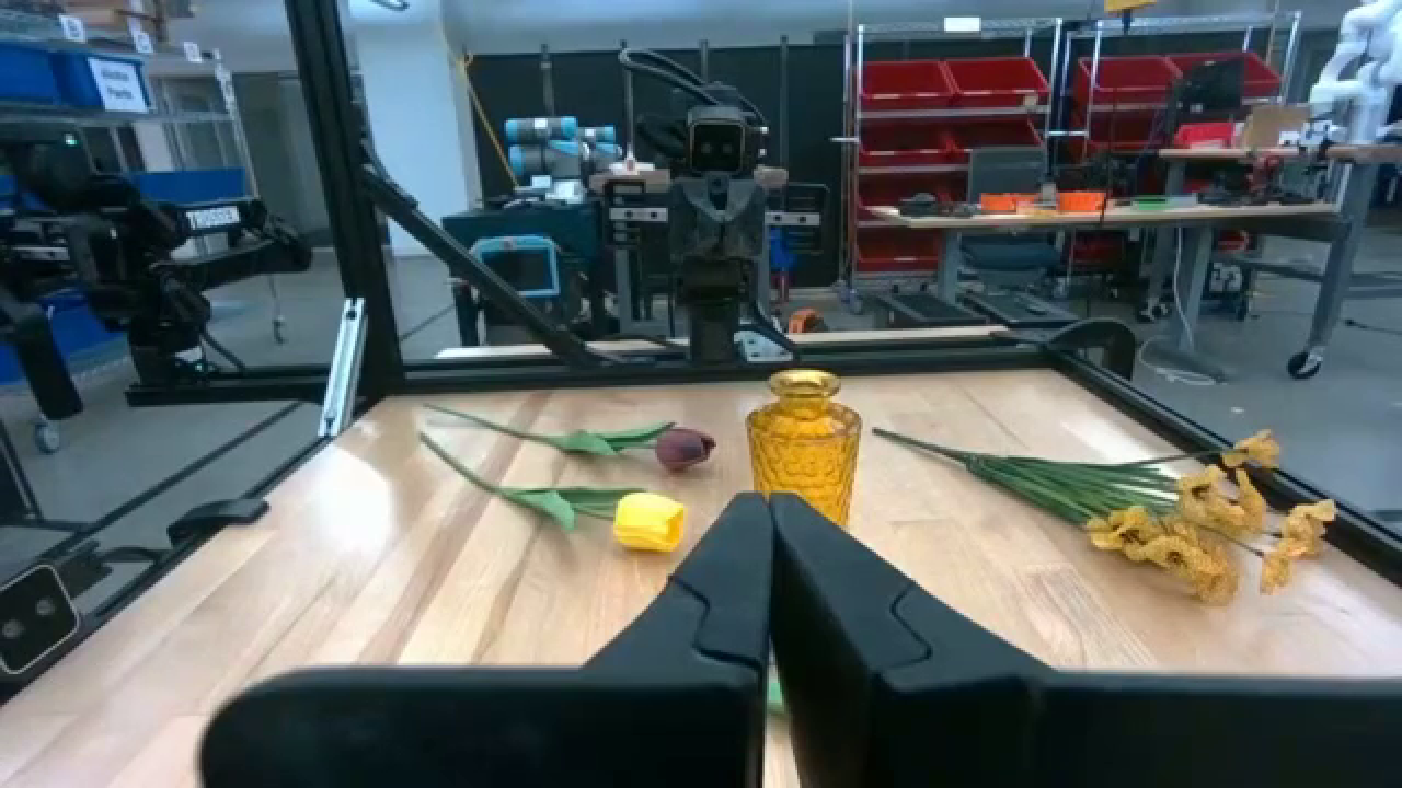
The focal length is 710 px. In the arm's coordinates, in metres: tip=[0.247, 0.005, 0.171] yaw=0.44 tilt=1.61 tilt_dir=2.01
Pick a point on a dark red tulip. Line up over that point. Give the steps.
Dark red tulip: pixel (684, 445)
Where the gripper would land: below the picture
Offset right in the picture ≈ -0.038 m
Offset up in the picture ≈ 0.404 m
Picture right, in the arm's axes = (cos(yaw), sin(yaw)) = (cos(0.44), sin(0.44)) = (0.905, 0.426)
Picture up, in the arm's axes = (-sin(yaw), cos(yaw)) = (-0.426, 0.905)
Move = offset right × picture right + offset up × picture up = -0.038 × (0.905, 0.426) + 0.404 × (-0.426, 0.905) = (-0.206, 0.349) m
Goal = tip + move = (0.247, 0.005) + (-0.206, 0.349) = (0.041, 0.354) m
Distance to move = √((-0.206)² + 0.349²) = 0.405 m
Lined up already (within 0.02 m)? 0.405 ≥ 0.02, so no
